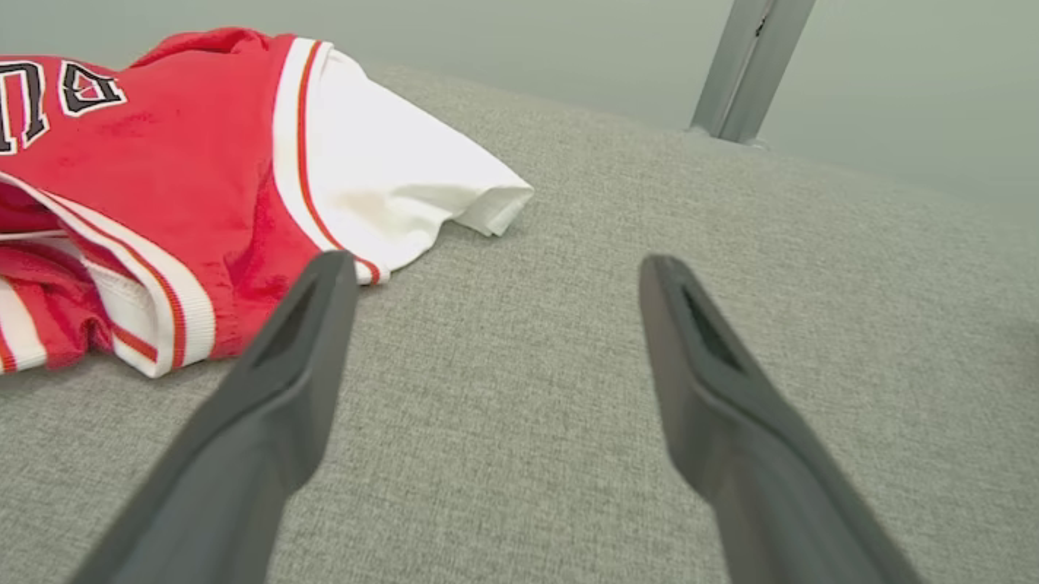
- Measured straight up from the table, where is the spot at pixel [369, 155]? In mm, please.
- 21 millimetres.
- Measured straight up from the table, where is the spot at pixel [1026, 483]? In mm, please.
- 0 millimetres.
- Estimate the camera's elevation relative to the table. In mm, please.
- 190 millimetres.
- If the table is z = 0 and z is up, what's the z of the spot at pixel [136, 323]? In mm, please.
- 19 millimetres.
